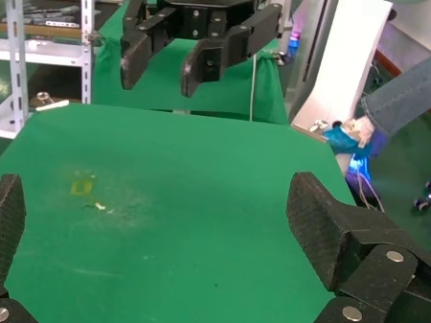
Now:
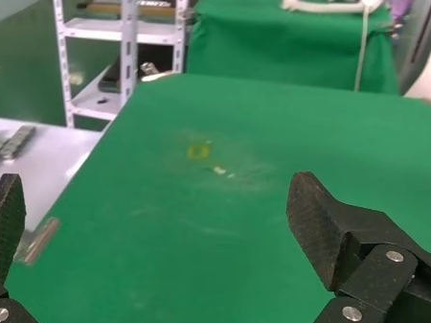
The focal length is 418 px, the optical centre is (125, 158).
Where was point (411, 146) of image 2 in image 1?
[278, 173]
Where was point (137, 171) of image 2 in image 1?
hidden
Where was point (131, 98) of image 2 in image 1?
[23, 130]
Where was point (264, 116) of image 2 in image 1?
[151, 147]
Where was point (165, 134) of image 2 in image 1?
[51, 169]
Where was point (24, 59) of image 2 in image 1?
out of view
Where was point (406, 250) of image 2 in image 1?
on the gripper
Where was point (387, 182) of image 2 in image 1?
[253, 211]
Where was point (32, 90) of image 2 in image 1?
out of view
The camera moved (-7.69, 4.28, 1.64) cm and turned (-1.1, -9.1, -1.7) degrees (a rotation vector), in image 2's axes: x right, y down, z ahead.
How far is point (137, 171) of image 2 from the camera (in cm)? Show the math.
Same point in image 1: hidden, so can't triangulate
Estimated depth ≈ 60.5 cm
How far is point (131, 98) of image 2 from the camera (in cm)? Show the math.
Same point in image 1: (23, 130)
Lens distortion: small
Without the rotation = (23, 130) rotated by (1.1, 9.1, 1.7) degrees = (92, 121)
Shift in x = 92 - 131 = -39 px
Pixels from centre = 92 - 125 = -33 px
Depth = (focal length × move right - pixels from centre × move ahead) / shift = (418 × (-7.69) - (-33) × 1.64) / (-39) = (-3214.42 - (-54.12)) / (-39) = -3160.3 / (-39) = 81.0 cm
